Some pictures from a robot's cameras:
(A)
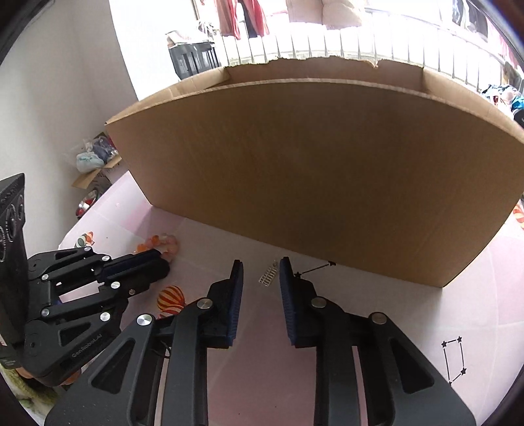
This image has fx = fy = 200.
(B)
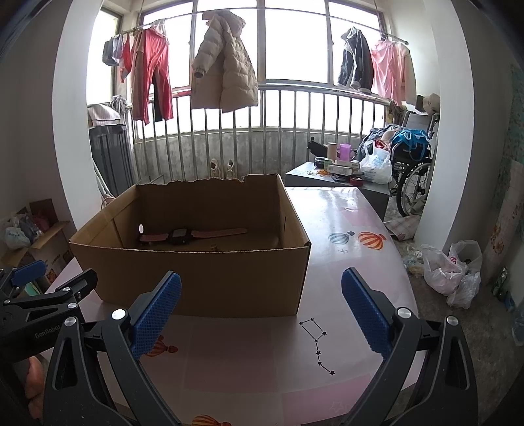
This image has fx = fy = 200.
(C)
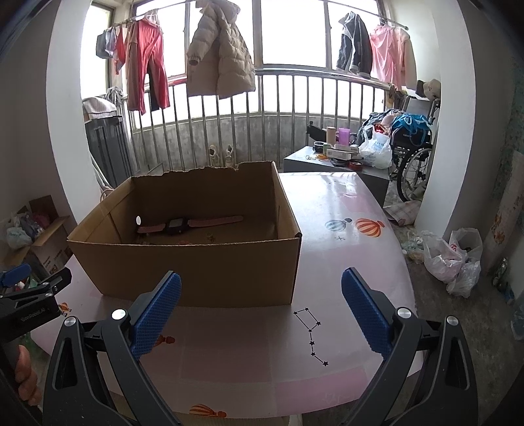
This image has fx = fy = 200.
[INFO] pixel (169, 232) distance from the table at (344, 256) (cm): 32
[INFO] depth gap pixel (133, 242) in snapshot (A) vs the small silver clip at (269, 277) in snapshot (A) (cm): 5
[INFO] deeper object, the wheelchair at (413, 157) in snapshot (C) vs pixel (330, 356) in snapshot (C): wheelchair at (413, 157) in snapshot (C)
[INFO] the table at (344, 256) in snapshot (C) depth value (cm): 30
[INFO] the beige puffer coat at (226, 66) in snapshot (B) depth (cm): 118
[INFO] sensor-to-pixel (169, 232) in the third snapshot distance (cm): 36
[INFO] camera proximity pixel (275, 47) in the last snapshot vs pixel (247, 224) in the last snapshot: pixel (247, 224) in the last snapshot
